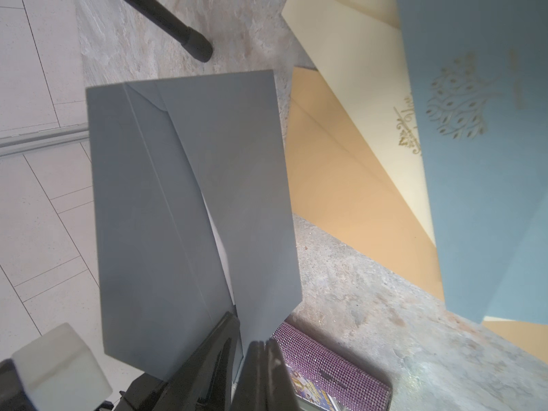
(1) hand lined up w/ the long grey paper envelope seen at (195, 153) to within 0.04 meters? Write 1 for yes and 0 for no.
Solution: 0
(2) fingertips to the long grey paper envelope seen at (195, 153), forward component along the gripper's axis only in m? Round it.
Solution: About 0.08 meters.
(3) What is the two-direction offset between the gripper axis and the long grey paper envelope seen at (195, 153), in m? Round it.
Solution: 0.04 meters to the left, 0.06 meters up.
